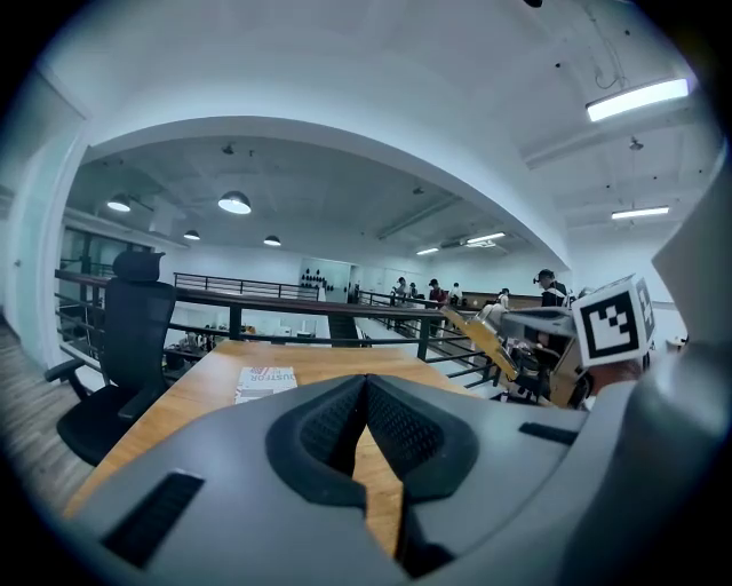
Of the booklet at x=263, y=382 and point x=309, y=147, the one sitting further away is point x=309, y=147.
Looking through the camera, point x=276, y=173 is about 3393 millimeters away.
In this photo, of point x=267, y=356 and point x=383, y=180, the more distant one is point x=383, y=180.
